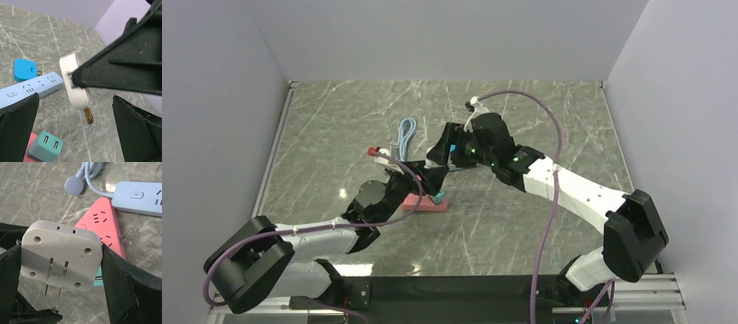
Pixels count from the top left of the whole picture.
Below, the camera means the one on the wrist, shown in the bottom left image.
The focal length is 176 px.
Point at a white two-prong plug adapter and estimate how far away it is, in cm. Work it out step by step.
Position in the image: (61, 255)
Edge pixels: (21, 247), (100, 264)
Size in pixels = sqrt((100 - 21)**2 + (264 - 247)**2) = 81 px
Real size ~ 6.4 cm
Depth = focal length * real size / size in pixels = 176 * 6.4 / 81 = 13.9 cm
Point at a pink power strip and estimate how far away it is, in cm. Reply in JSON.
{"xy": [106, 226], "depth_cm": 29.0}
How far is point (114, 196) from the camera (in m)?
0.286
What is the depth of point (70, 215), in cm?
37.7
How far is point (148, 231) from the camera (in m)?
0.279
